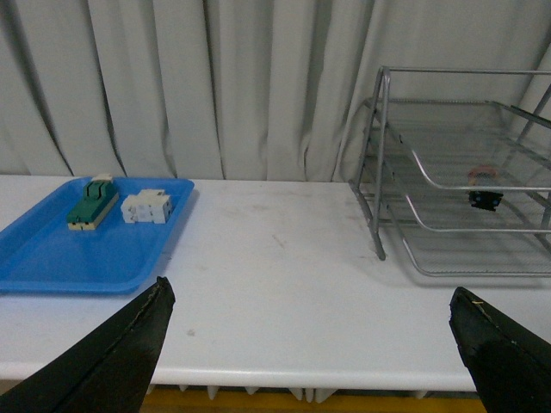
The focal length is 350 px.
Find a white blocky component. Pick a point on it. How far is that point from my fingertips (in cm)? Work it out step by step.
Where the fingertips would meet: at (305, 283), depth ≈ 10.2 cm
White blocky component: at (147, 207), depth ≈ 58.5 cm
Forward = object depth − fingertip depth = 58.5 − 10.2 = 48.3 cm
Right of the fingertips ≈ -22.6 cm
Down from the fingertips ≈ -2.8 cm
Total distance = √(forward² + right² + down²) = √(48.3² + (-22.6)² + (-2.8)²) = 53.4 cm
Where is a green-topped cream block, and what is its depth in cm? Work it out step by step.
Pixel: (91, 204)
Edge pixels: (74, 230), (111, 179)
Span in pixels = √((111 − 74)² + (230 − 179)²) = 63 px
True span ≈ 11.4 cm
Depth = focal length × true span ÷ span in pixels = 350 × 11.4 ÷ 63 = 63.3 cm
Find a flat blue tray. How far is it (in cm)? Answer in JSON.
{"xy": [52, 249], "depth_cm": 54.4}
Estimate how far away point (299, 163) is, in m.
0.73
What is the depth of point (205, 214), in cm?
64.1
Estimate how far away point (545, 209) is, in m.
0.62
